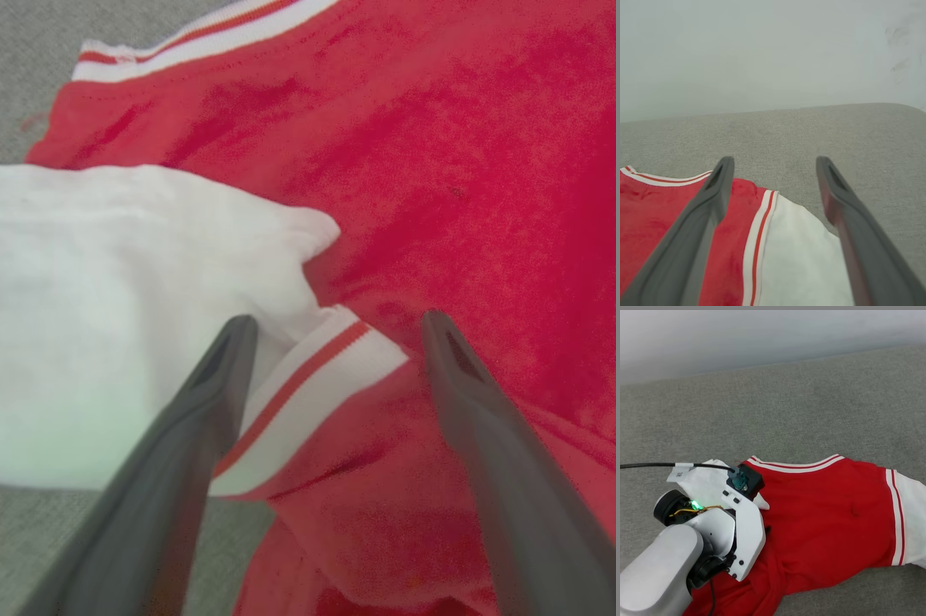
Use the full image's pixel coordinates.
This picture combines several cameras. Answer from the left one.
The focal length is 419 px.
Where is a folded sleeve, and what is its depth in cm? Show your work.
Location: (28, 300)
Edge pixels: (63, 488), (83, 170)
Size in pixels = √((83 - 63)² + (488 - 170)²) = 319 px
Actual size ≈ 8.5 cm
Depth = focal length × actual size / size in pixels = 419 × 8.5 / 319 = 11.2 cm
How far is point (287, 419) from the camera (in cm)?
10.1
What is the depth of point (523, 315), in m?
0.13
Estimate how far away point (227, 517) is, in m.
0.12
